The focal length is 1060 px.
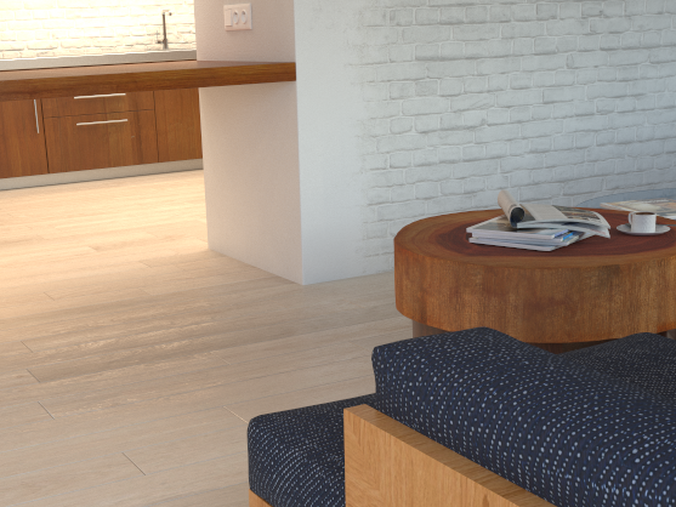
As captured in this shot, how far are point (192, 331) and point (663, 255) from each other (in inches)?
68.4

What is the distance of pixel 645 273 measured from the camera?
9.17 feet

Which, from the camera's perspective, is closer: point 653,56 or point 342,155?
point 342,155

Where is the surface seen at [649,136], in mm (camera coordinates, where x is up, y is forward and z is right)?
(561, 5410, 1522)

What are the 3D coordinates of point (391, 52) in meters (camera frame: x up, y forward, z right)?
(0.83, 4.57, 0.22)

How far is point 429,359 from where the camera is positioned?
1.41m

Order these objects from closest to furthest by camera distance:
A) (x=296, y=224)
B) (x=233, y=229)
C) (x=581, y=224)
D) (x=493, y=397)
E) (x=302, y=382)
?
(x=493, y=397), (x=581, y=224), (x=302, y=382), (x=296, y=224), (x=233, y=229)

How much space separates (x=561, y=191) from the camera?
17.0ft

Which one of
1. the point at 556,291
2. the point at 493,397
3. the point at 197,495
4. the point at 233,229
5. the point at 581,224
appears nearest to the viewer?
the point at 493,397

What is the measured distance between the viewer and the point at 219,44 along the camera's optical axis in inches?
195

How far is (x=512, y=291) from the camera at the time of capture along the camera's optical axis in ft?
9.09

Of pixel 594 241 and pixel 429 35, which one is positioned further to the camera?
pixel 429 35

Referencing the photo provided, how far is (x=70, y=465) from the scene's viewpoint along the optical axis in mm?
2655

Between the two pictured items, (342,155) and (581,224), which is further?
(342,155)

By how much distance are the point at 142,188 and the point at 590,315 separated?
17.1ft

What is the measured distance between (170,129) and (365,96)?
12.9 ft

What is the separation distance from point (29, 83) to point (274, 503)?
2463mm

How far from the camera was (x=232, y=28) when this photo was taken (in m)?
4.78

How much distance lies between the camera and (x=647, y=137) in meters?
5.40

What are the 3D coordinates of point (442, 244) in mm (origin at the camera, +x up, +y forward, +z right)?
(22, 3066, 295)

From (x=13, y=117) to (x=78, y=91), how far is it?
3946 mm

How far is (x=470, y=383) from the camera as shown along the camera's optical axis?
1.32m

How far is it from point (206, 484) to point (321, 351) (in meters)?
1.12
